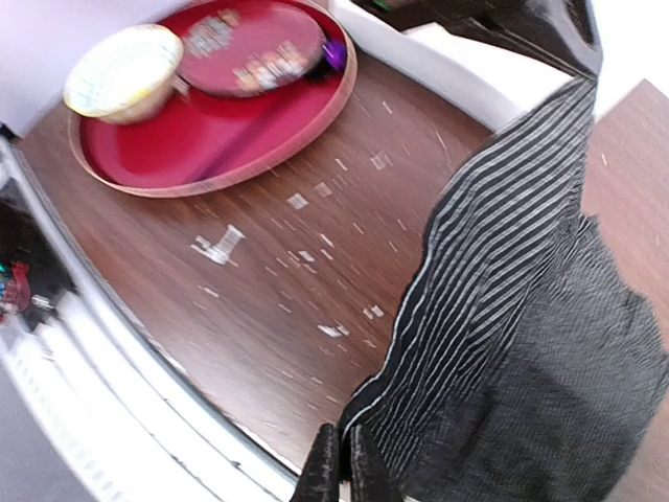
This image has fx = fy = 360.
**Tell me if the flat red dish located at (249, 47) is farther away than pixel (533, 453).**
Yep

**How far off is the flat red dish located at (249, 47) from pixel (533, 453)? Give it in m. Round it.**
0.46 metres

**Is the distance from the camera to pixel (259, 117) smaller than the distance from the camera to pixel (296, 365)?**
Nope

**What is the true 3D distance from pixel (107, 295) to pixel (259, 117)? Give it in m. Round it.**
0.21 metres

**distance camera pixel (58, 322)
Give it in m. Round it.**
0.24 metres

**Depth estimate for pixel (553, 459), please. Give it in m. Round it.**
0.20 metres

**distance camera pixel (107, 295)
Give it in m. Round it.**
0.25 metres

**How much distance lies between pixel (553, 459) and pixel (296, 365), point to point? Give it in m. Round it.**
0.21 metres

